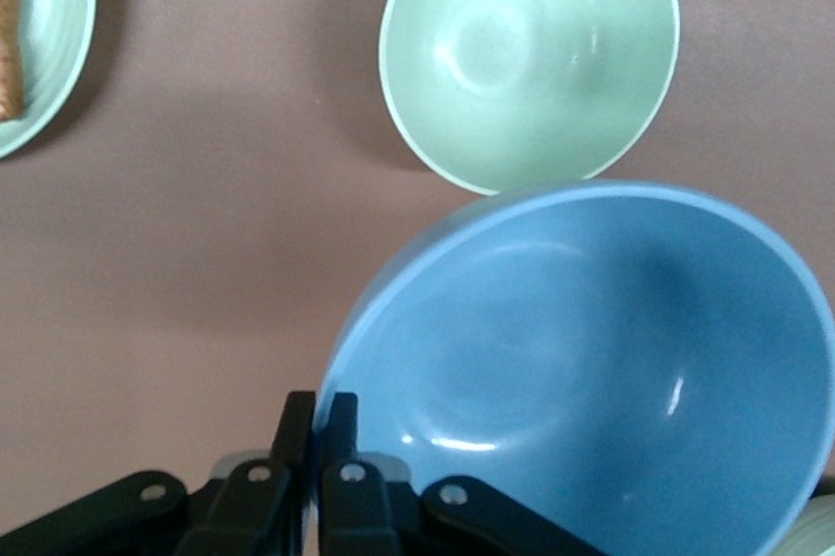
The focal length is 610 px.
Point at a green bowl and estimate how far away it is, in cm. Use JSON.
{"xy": [530, 39], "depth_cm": 31.1}
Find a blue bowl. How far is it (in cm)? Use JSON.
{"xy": [607, 350], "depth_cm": 18.8}
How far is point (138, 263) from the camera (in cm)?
34.8
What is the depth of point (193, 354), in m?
0.369
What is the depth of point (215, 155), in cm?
33.1
